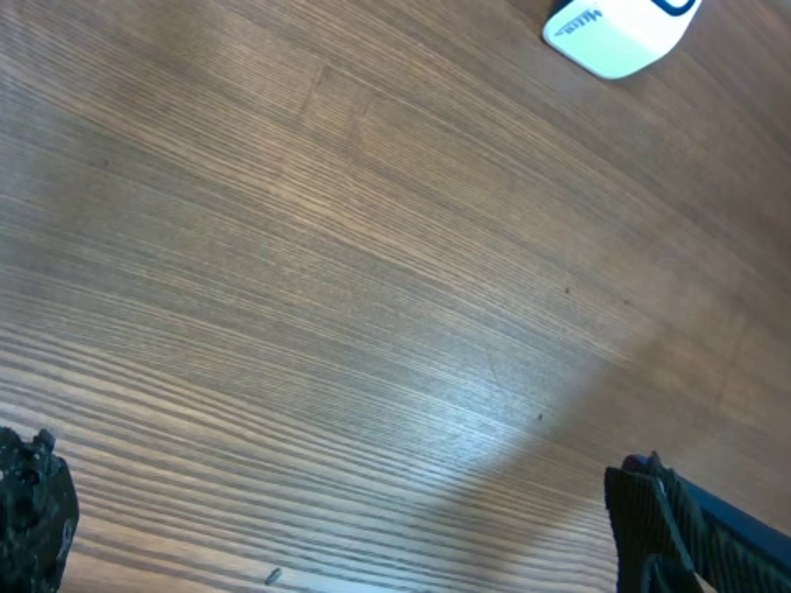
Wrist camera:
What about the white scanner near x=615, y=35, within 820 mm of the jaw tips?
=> Yes.
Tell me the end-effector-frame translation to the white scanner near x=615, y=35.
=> Right: 196 mm; up: 74 mm; forward: 364 mm.
